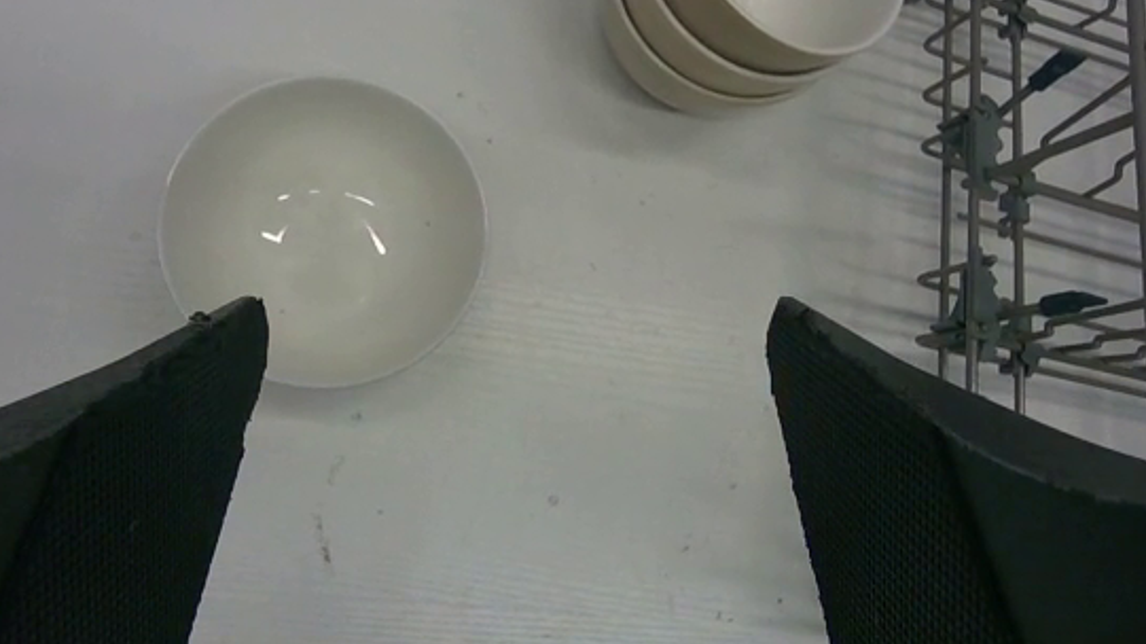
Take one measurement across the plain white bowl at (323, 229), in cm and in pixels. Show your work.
Actual size ≈ 11.9 cm
Edges: (203, 128), (451, 330)
Apparent size = √((451 − 203)² + (330 − 128)²) = 320 px
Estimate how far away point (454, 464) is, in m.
0.349
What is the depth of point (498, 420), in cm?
35.8
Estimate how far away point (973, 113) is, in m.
0.366
